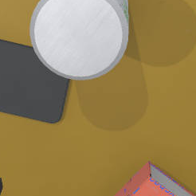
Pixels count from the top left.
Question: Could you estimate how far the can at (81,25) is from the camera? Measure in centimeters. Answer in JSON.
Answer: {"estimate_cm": 25.0}

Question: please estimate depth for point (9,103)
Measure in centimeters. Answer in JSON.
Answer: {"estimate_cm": 40.2}

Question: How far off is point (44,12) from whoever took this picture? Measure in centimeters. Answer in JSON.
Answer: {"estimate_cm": 24.8}

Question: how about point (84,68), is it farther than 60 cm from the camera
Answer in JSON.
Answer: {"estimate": false}

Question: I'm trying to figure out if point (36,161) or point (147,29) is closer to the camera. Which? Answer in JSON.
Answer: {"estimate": "point (147,29)"}

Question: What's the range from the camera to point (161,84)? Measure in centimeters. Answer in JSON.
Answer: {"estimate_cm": 39.1}

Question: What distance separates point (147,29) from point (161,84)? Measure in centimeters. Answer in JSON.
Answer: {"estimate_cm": 5.9}

